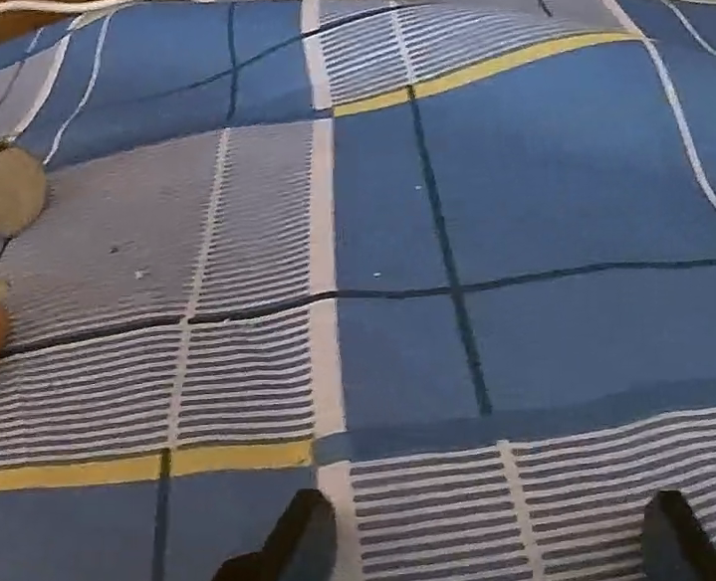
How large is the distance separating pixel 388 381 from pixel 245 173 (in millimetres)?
113

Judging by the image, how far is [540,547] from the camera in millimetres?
111

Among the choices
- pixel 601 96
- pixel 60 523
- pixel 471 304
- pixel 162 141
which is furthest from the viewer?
pixel 162 141

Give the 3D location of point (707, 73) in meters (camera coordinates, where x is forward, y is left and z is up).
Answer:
(0.193, -0.126, 0.086)

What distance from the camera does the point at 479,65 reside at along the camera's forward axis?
9.12 inches

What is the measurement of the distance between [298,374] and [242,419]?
18 mm

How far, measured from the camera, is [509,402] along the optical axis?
0.139 meters

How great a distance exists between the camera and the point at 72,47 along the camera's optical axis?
0.343 metres

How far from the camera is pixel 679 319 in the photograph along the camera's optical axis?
0.150m

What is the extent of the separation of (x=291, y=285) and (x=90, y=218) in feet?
0.330

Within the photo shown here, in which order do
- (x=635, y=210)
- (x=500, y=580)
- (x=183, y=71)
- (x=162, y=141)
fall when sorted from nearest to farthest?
1. (x=500, y=580)
2. (x=635, y=210)
3. (x=162, y=141)
4. (x=183, y=71)

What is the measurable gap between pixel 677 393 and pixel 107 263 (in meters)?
0.182

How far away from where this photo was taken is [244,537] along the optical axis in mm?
123

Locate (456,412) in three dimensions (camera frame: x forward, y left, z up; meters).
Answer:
(0.139, -0.023, -0.028)

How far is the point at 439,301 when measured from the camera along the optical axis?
0.165 meters

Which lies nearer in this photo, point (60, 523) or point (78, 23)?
point (60, 523)

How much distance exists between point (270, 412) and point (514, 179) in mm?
115

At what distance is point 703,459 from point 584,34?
17.3cm

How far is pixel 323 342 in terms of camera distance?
160 mm

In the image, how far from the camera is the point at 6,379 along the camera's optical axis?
0.170 metres

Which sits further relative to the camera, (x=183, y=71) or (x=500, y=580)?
(x=183, y=71)

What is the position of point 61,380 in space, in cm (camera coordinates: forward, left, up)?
(16.5, 8.9, -2.4)

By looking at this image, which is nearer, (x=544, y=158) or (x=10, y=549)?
(x=10, y=549)
